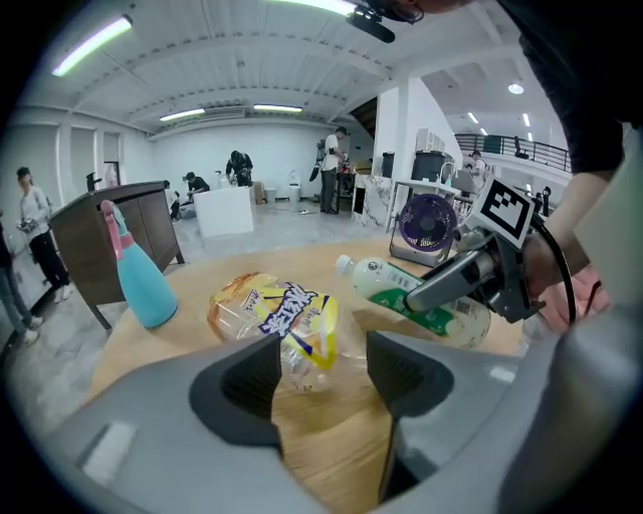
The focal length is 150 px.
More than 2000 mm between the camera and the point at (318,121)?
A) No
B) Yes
B)
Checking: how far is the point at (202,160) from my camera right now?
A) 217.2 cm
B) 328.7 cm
B)
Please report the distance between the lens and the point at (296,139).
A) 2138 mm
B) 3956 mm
B)
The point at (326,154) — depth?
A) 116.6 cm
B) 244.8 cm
B)
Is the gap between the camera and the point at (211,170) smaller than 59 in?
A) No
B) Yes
A)
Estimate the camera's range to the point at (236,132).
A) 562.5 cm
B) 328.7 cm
B)
